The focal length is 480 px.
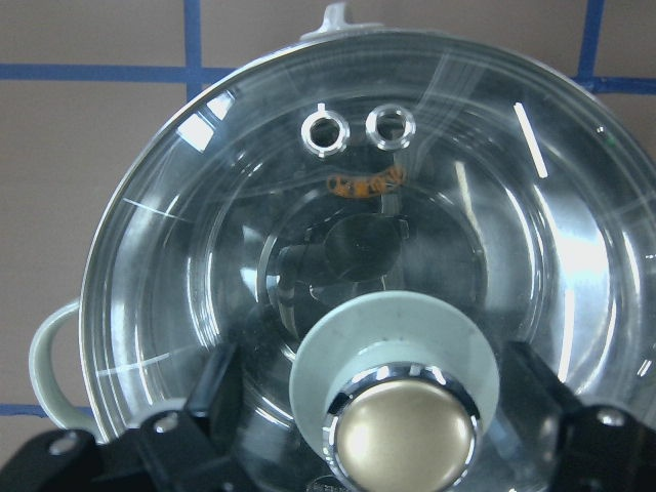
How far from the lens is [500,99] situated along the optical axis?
16.9 centimetres

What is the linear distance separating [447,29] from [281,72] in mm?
163

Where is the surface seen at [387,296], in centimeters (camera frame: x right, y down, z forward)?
(1.6, 1.6, 14.6)

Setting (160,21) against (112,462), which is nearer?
(112,462)

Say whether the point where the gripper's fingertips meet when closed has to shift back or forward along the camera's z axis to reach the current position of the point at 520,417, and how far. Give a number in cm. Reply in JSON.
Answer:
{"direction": "back", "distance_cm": 3.8}

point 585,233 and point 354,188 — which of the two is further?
point 354,188

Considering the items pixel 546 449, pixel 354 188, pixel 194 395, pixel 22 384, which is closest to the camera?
pixel 546 449

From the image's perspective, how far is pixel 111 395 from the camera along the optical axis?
190 millimetres

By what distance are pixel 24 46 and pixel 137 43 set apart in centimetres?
7.2

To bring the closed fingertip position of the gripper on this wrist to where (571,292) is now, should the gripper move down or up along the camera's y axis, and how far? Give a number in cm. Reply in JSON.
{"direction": "up", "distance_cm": 1.9}

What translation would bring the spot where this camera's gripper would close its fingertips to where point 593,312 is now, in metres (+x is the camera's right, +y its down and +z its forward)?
(0.091, -0.012, 0.031)

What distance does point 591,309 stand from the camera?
19.0cm

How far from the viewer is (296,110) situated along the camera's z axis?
0.181 metres

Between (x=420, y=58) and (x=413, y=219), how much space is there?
102 mm

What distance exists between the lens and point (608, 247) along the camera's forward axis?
0.182 m

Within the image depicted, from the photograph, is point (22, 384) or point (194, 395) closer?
point (194, 395)

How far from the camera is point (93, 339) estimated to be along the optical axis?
0.608 ft

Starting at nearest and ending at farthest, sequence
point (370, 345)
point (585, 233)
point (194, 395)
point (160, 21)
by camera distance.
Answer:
1. point (194, 395)
2. point (370, 345)
3. point (585, 233)
4. point (160, 21)

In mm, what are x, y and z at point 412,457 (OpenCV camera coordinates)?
(20, 57, 129)

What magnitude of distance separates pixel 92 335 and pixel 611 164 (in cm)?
20.2

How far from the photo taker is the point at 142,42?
29.4cm

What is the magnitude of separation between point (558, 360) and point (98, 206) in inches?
11.20

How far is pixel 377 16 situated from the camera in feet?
0.946

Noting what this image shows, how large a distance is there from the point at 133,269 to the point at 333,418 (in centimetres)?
10.1

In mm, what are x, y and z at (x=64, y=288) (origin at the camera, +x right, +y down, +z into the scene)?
(-187, 30, 328)

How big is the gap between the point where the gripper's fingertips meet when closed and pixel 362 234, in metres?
0.118

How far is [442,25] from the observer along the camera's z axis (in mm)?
289
